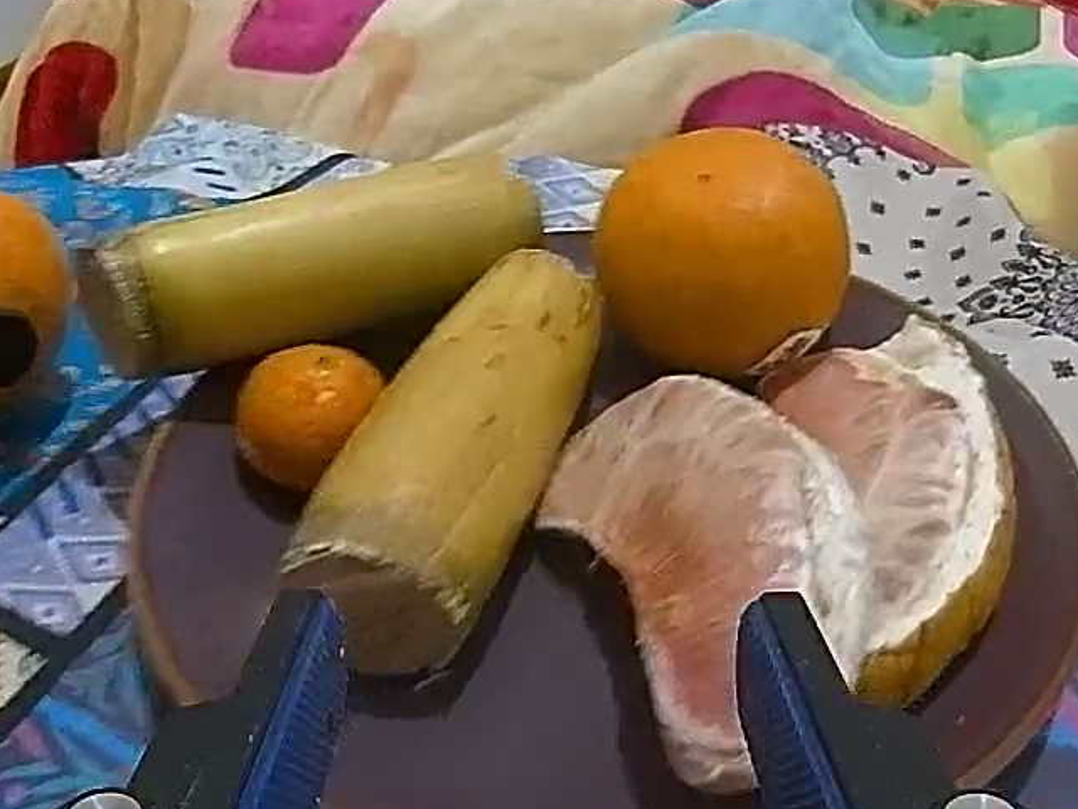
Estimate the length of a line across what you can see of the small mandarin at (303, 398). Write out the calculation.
Physical size ≈ 3.3 cm
Edges: (251, 471), (341, 347)
Size in the image = √((341 - 251)² + (471 - 347)²) = 153 px
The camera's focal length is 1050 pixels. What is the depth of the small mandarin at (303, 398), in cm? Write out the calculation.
Distance = focal length · physical size / size in the image = 1050 · 3.3 / 153 = 22.6 cm
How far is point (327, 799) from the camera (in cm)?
14.5
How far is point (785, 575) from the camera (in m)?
0.154
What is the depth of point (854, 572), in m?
0.156
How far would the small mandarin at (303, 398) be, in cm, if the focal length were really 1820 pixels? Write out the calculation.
Distance = focal length · physical size / size in the image = 1820 · 3.3 / 153 = 39.3 cm
